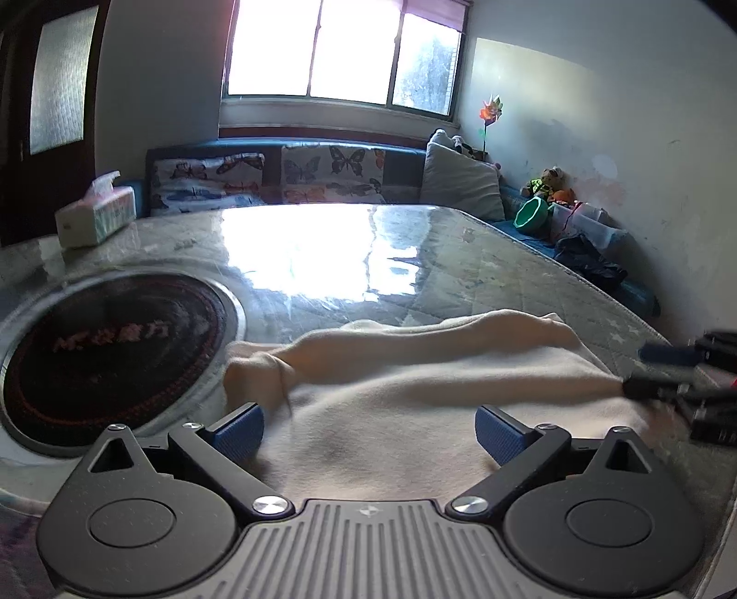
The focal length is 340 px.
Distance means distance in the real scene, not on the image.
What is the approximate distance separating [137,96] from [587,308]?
2.15 meters

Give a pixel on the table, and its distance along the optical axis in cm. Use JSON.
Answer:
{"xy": [461, 258], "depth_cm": 43.7}

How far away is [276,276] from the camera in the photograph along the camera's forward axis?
32.9 cm

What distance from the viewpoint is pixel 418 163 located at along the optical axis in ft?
6.57

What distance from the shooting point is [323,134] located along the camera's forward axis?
212.8 cm

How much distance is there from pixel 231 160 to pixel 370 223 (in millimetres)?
1413

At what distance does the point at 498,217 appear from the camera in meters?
2.06

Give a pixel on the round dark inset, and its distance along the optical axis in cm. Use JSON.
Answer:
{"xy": [106, 350], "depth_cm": 20.4}

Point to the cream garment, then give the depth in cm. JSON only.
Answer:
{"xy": [415, 406], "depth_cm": 17.4}

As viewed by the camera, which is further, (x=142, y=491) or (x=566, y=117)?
(x=566, y=117)

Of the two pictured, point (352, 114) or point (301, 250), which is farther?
point (352, 114)

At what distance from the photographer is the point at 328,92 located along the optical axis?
2283 mm

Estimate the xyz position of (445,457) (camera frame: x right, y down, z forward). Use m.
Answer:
(0.035, 0.062, 0.149)

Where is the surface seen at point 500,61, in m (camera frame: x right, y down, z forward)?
(1.063, -2.148, 2.040)

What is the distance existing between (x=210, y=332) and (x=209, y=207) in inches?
55.52

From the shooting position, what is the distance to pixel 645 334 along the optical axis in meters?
0.33

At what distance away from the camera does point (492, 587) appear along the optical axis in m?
0.04

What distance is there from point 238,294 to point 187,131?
1.82 m

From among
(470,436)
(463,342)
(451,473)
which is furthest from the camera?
(463,342)

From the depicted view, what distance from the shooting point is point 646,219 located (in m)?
1.40
